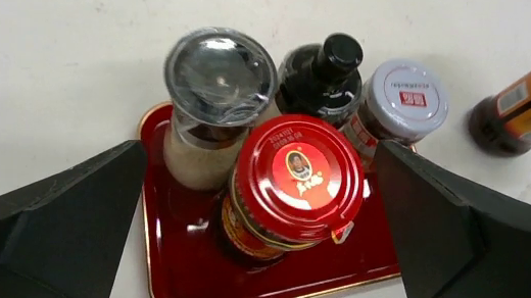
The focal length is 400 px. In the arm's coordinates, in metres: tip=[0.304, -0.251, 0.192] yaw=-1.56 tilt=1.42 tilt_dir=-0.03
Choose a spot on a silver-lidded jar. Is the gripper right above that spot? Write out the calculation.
Silver-lidded jar: at (221, 73)
Going straight down, the gripper lands at: (237, 189)
Offset right in the image ≈ -0.011 m
Offset up in the image ≈ 0.064 m
Image right, in the arm's axes = (cos(yaw), sin(yaw)) = (cos(-1.56), sin(-1.56)) = (0.011, -1.000)
Image up, in the arm's axes = (-sin(yaw), cos(yaw)) = (1.000, 0.011)
Move = offset right × image right + offset up × image up = -0.011 × (0.011, -1.000) + 0.064 × (1.000, 0.011) = (0.064, 0.012) m
New position = tip + move = (0.304, -0.251) + (0.064, 0.012) = (0.368, -0.239) m
Distance to move = √(0.064² + 0.012²) = 0.065 m
Lined up (within 0.02 m)? 0.065 ≥ 0.02, so no
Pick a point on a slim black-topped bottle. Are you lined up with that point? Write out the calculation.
Slim black-topped bottle: at (321, 84)
Going straight down, the gripper lands at: (237, 189)
Offset right in the image ≈ 0.052 m
Offset up in the image ≈ 0.076 m
Image right, in the arm's axes = (cos(yaw), sin(yaw)) = (cos(-1.56), sin(-1.56)) = (0.011, -1.000)
Image up, in the arm's axes = (-sin(yaw), cos(yaw)) = (1.000, 0.011)
Move = offset right × image right + offset up × image up = 0.052 × (0.011, -1.000) + 0.076 × (1.000, 0.011) = (0.077, -0.051) m
New position = tip + move = (0.304, -0.251) + (0.077, -0.051) = (0.381, -0.302) m
Distance to move = √(0.077² + (-0.051)²) = 0.092 m
Lined up (within 0.02 m)? 0.092 ≥ 0.02, so no
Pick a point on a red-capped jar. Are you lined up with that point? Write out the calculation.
Red-capped jar: at (293, 197)
Going straight down, the gripper lands at: (237, 189)
Offset right in the image ≈ 0.026 m
Offset up in the image ≈ -0.003 m
Image right, in the arm's axes = (cos(yaw), sin(yaw)) = (cos(-1.56), sin(-1.56)) = (0.011, -1.000)
Image up, in the arm's axes = (-sin(yaw), cos(yaw)) = (1.000, 0.011)
Move = offset right × image right + offset up × image up = 0.026 × (0.011, -1.000) + (-0.003) × (1.000, 0.011) = (-0.003, -0.026) m
New position = tip + move = (0.304, -0.251) + (-0.003, -0.026) = (0.301, -0.277) m
Distance to move = √((-0.003)² + (-0.026)²) = 0.026 m
Lined up (within 0.02 m)? 0.026 ≥ 0.02, so no
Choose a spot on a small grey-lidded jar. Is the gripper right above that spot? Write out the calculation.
Small grey-lidded jar: at (404, 105)
Going straight down, the gripper lands at: (237, 189)
Offset right in the image ≈ 0.125 m
Offset up in the image ≈ 0.083 m
Image right, in the arm's axes = (cos(yaw), sin(yaw)) = (cos(-1.56), sin(-1.56)) = (0.011, -1.000)
Image up, in the arm's axes = (-sin(yaw), cos(yaw)) = (1.000, 0.011)
Move = offset right × image right + offset up × image up = 0.125 × (0.011, -1.000) + 0.083 × (1.000, 0.011) = (0.084, -0.124) m
New position = tip + move = (0.304, -0.251) + (0.084, -0.124) = (0.388, -0.375) m
Distance to move = √(0.084² + (-0.124)²) = 0.150 m
Lined up (within 0.02 m)? 0.150 ≥ 0.02, so no
